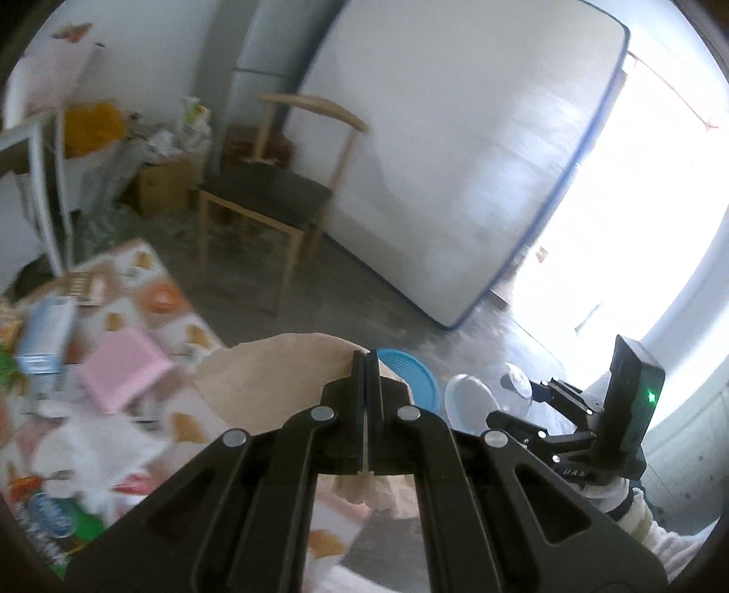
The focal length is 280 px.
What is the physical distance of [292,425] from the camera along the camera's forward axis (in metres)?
0.071

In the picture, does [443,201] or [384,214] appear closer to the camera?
[443,201]

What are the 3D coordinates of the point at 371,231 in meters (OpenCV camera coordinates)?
(0.023, -0.296, 1.370)

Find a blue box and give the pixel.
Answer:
(46, 338)

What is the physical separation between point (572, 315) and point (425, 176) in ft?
7.613

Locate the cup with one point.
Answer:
(469, 402)

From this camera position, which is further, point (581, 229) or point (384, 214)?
point (581, 229)

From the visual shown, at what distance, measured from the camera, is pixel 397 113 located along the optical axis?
1.105m

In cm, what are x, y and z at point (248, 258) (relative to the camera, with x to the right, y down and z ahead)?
(-53.4, -14.9, 118.7)

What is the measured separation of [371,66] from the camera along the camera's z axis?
1076 mm

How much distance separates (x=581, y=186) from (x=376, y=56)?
2.112 metres

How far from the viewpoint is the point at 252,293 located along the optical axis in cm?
105.4

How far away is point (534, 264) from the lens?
2.734 m

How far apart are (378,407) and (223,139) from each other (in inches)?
62.88

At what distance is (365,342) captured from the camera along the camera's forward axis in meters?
1.095

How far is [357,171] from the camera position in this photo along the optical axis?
129.9 cm

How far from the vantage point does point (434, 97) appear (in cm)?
99.3

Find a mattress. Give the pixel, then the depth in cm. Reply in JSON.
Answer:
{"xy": [456, 160], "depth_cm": 105.5}

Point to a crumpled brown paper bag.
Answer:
[274, 379]

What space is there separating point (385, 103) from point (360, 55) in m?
0.359
